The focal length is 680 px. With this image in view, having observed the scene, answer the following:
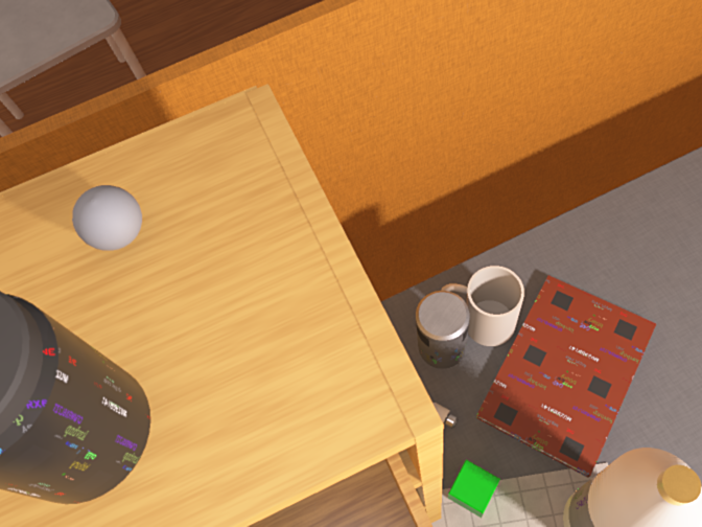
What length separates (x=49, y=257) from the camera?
467mm

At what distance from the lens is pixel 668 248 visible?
96.8cm

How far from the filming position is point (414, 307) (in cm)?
97.4

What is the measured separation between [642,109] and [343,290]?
1054 mm

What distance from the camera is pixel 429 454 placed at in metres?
0.447

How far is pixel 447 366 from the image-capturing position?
0.917 meters

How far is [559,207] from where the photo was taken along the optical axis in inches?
58.37

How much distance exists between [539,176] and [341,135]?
0.531 meters

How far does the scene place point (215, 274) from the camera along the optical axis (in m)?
0.446

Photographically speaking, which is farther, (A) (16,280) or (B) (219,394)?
(A) (16,280)

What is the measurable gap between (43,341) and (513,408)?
0.684 meters

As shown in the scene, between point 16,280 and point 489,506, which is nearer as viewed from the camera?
point 16,280

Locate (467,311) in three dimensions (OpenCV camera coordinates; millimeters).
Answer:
(143, 58, 835)

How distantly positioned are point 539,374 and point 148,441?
612 millimetres

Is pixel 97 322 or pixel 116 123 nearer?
pixel 97 322

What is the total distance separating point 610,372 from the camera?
0.881 metres

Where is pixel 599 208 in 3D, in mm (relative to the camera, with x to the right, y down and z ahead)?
(370, -82, 1008)
